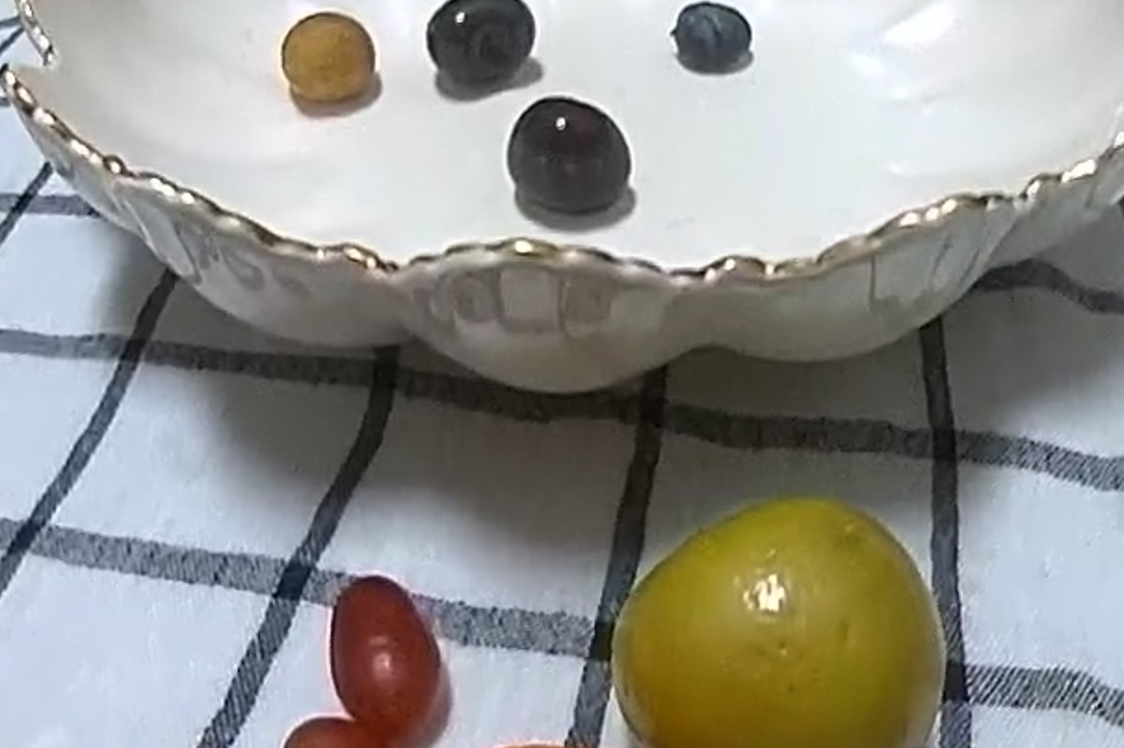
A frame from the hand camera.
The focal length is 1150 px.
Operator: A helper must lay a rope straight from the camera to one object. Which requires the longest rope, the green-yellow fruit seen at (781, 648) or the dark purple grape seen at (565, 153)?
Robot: the dark purple grape
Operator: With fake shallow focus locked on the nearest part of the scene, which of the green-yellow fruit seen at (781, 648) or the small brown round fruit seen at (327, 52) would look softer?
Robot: the small brown round fruit
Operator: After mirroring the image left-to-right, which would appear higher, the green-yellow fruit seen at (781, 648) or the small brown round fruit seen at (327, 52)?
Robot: the small brown round fruit
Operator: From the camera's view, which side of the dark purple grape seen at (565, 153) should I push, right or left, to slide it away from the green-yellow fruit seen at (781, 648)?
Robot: right
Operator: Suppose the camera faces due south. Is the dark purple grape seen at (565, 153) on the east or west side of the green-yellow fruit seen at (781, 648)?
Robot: east
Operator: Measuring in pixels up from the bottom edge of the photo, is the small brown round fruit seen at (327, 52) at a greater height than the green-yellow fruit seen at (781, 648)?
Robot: yes
